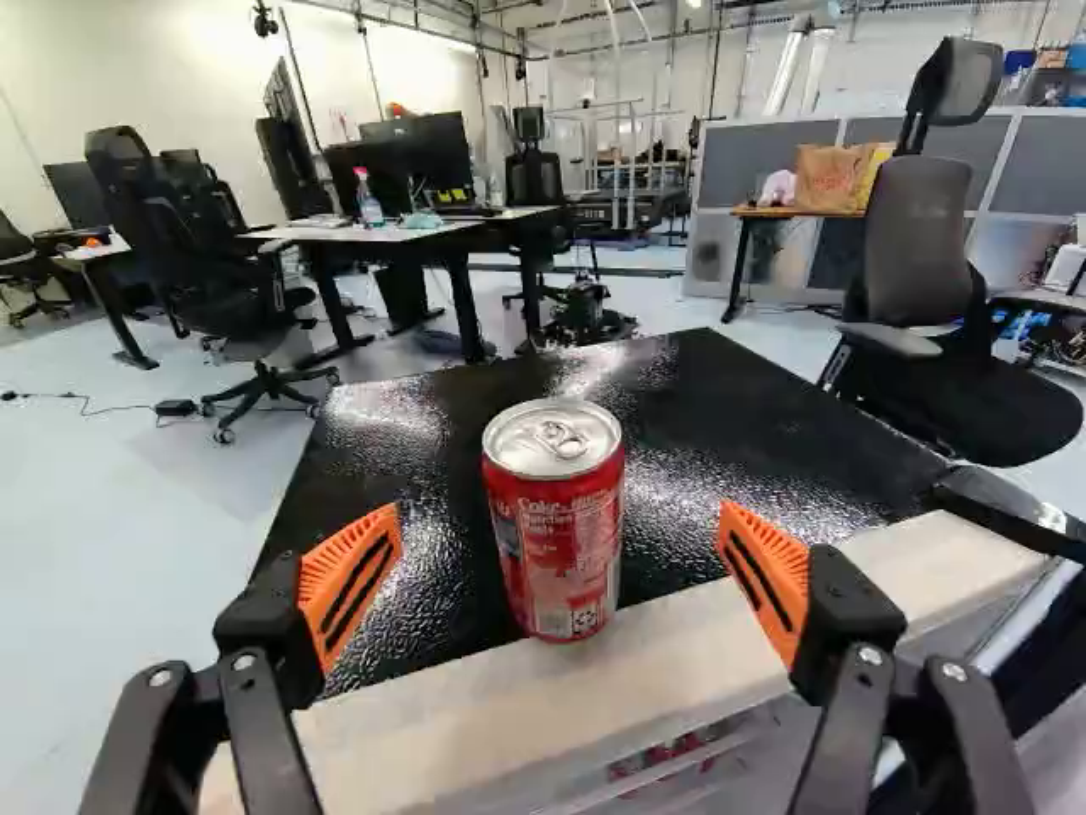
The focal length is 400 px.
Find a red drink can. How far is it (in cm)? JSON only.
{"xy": [557, 518], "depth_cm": 14.8}
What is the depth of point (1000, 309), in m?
1.180
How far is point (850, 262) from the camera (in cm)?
280.8
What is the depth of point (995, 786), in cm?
7.5
